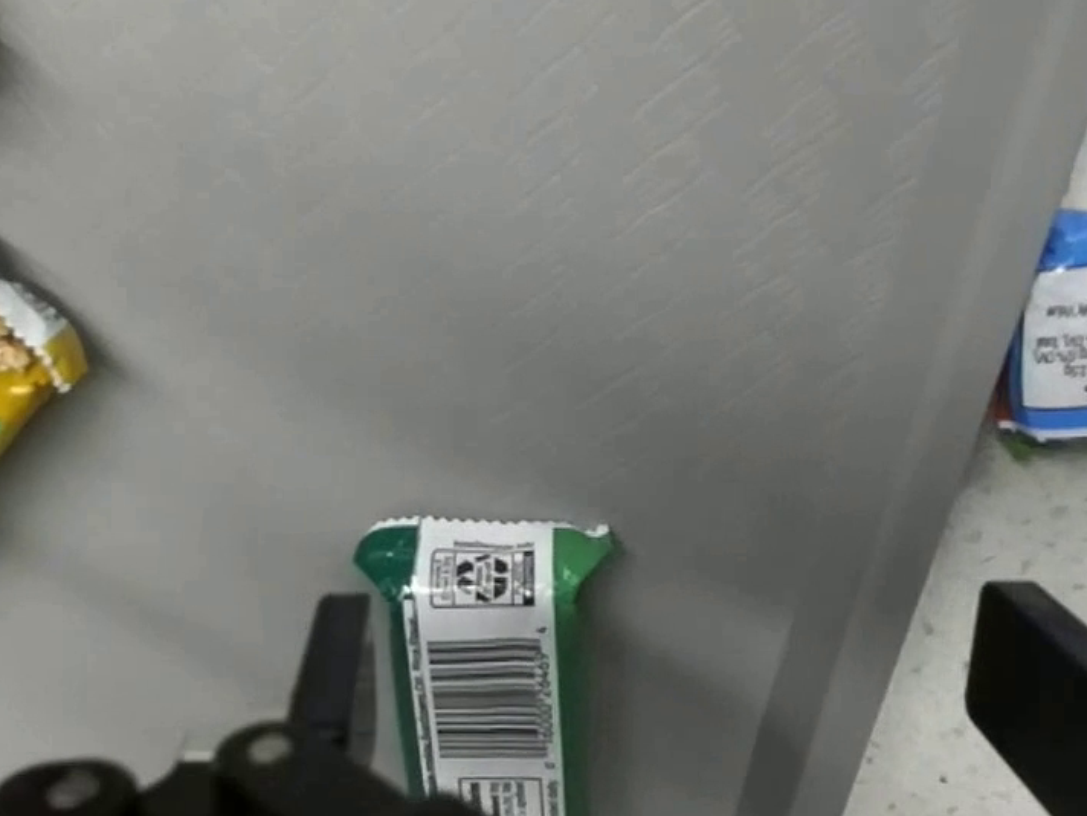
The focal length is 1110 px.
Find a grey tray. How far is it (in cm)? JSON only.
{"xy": [510, 242], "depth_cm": 22.2}
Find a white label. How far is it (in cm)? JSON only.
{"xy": [484, 567], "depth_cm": 24.0}
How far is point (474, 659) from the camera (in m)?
0.243
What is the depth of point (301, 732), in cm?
11.4
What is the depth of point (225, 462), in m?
0.253
